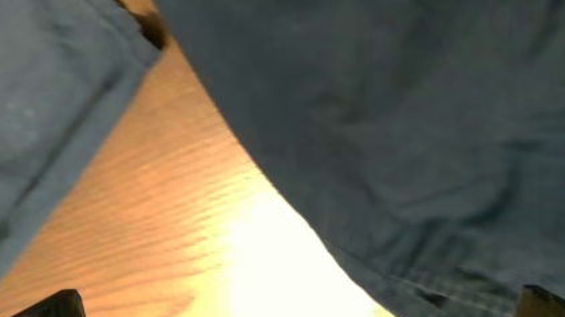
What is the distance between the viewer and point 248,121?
243 millimetres

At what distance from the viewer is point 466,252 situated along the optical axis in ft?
0.806

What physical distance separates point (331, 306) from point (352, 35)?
16.4 centimetres

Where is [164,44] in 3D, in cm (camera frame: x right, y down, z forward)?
(-6.4, -6.2, 23.7)

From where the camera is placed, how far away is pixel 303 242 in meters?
0.261

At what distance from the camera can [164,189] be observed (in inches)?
10.36

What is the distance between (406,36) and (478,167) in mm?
81

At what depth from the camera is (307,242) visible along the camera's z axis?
26.1 centimetres

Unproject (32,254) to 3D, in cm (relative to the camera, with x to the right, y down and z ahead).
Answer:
(-16.5, 6.4, 29.0)

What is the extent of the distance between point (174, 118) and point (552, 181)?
21.1 centimetres

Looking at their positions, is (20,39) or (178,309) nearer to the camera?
(20,39)

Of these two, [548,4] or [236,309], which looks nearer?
[548,4]

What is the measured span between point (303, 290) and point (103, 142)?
0.151m

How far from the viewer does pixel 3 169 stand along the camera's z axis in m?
0.274

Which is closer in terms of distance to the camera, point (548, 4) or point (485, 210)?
point (548, 4)

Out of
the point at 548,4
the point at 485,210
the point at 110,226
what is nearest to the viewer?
the point at 548,4

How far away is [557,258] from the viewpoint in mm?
238

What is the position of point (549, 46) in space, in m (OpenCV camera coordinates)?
(0.132, -0.056, 0.210)

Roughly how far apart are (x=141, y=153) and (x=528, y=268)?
0.234 metres

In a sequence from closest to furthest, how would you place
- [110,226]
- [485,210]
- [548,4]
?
[548,4] → [485,210] → [110,226]

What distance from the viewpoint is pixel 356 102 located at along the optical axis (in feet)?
0.758

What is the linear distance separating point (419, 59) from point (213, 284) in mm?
183

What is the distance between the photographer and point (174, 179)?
0.260 m
